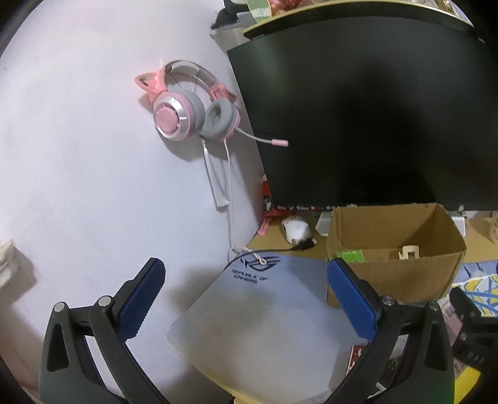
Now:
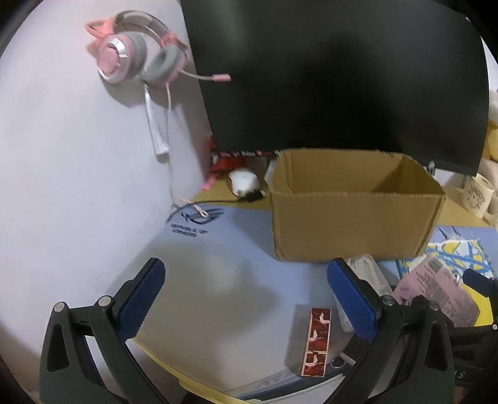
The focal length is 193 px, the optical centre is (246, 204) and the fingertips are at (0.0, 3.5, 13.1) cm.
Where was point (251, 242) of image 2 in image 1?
[306, 289]
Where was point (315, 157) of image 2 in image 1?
[361, 213]
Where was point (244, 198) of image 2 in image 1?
[297, 246]
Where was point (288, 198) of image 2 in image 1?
[338, 254]
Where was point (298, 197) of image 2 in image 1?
[346, 253]
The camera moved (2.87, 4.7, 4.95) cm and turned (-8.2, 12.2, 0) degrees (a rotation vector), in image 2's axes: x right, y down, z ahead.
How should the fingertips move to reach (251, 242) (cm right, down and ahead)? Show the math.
In image 1: (306, 289)
Lens distortion: too large to triangulate
Estimated depth ≈ 29.1 cm
Right of the camera ≈ 0.8 cm
Down from the camera ≈ 5.9 cm
From the fingertips = (right, down, depth) - fingertips = (0.8, 5.9, 29.1) - (0.0, 3.5, 13.1) = (0.8, 2.4, 16.0) cm
If I closed now, would that point be between the fingertips? no
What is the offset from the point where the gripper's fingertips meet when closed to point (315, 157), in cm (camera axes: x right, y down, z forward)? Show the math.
In image 1: (361, 213)
Lens distortion: too large to triangulate
Estimated depth ≈ 30.2 cm
Right of the camera ≈ 11.5 cm
Down from the camera ≈ -7.8 cm
From the fingertips = (right, down, depth) - fingertips = (11.5, -7.8, 30.2) - (0.0, 3.5, 13.1) = (11.5, -11.3, 17.1) cm
If I closed now, would that point be between the fingertips? no
